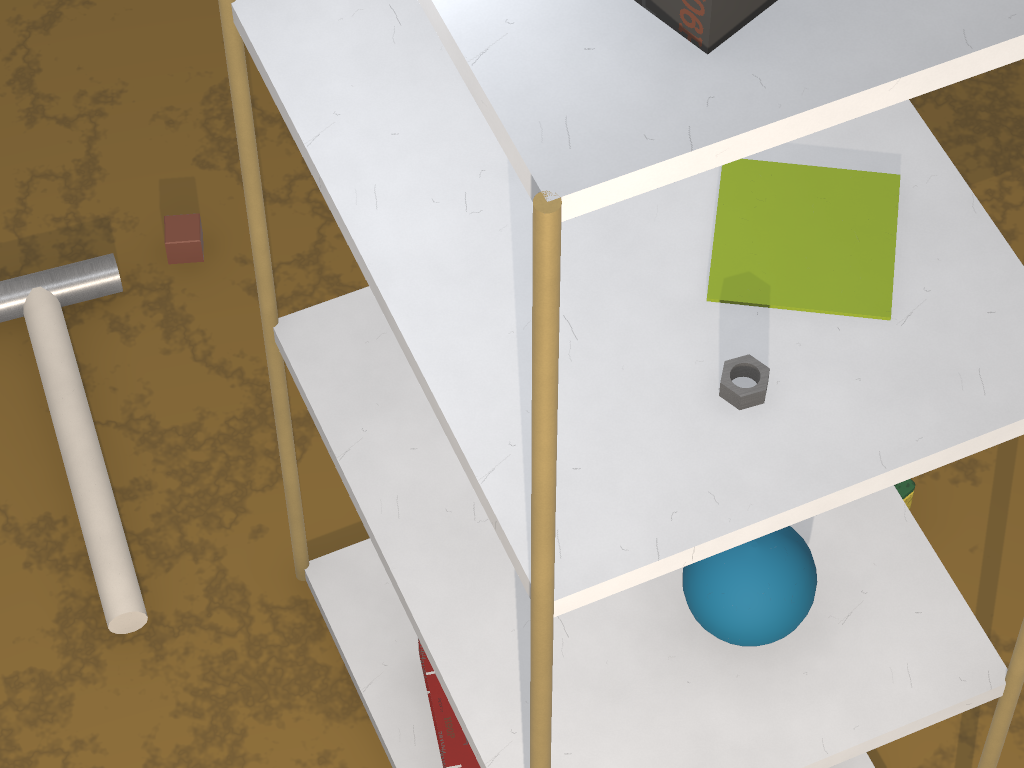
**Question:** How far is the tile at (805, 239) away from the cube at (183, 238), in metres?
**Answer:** around 0.7 metres

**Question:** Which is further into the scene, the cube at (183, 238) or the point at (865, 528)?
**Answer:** the cube at (183, 238)

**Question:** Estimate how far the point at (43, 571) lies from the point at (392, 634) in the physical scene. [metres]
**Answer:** around 0.2 metres

